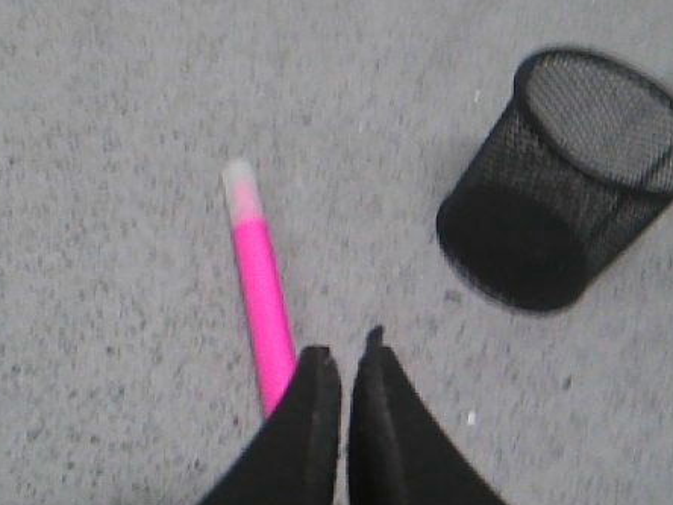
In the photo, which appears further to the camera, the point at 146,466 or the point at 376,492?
the point at 146,466

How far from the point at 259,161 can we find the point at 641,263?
213 mm

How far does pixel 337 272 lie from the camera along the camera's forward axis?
339 mm

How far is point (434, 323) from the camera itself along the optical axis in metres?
0.34

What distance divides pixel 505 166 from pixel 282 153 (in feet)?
0.38

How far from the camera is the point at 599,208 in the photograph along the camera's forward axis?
29.2 cm

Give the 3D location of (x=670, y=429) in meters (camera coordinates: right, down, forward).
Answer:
(0.151, 0.079, 0.345)

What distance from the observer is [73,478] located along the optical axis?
25.8 cm

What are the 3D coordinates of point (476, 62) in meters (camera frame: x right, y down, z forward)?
(0.090, -0.121, 0.469)

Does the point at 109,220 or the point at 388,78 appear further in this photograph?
the point at 388,78

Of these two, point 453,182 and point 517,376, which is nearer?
point 517,376

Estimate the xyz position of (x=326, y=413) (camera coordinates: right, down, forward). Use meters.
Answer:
(-0.001, 0.020, 0.094)

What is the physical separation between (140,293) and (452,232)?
0.15 m

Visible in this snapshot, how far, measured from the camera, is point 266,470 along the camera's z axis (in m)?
0.08

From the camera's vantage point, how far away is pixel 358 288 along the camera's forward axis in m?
0.34

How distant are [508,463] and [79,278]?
187 mm

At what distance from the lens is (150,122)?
1.177ft

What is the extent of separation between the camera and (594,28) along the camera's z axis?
1.780ft

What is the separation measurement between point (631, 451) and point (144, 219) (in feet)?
0.77

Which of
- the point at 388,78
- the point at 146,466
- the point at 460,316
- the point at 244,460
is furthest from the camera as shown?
the point at 388,78

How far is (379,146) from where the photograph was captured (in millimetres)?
395

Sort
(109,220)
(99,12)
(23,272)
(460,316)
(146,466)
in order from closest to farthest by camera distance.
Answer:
(146,466)
(23,272)
(109,220)
(460,316)
(99,12)

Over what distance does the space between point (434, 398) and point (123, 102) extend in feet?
0.66
